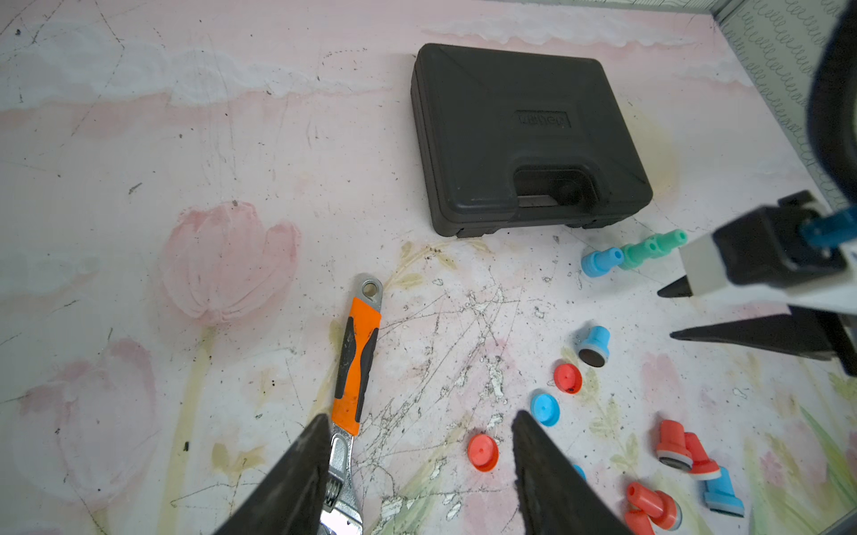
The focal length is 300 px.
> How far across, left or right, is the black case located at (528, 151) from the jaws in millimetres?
102 millimetres right
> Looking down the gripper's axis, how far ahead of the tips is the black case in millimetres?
approximately 242 millimetres
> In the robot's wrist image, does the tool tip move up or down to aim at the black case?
up
